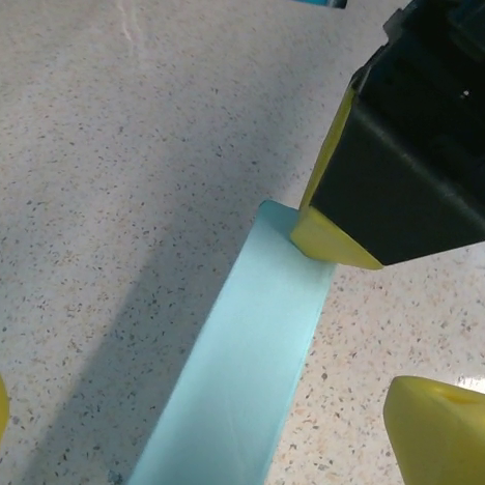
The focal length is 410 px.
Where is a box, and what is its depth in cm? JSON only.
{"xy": [253, 364], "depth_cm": 15.7}
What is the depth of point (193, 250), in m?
0.303
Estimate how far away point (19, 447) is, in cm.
23.8
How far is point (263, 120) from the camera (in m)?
0.371
